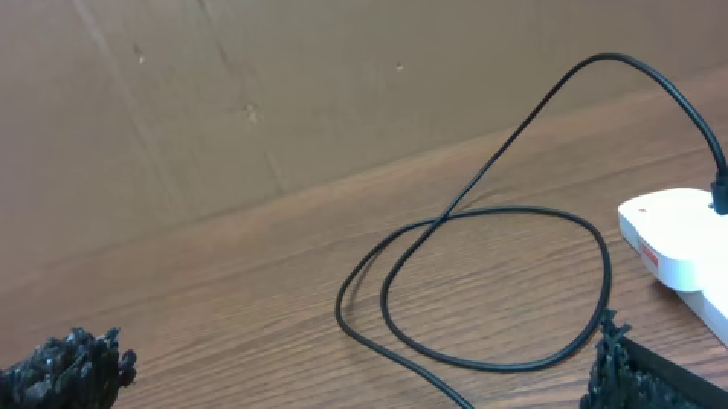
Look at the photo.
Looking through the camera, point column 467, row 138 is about 624 millimeters away.
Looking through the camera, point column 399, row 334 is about 367 millimeters away.
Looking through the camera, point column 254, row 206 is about 661 millimeters away.
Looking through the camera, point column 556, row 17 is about 554 millimeters away.
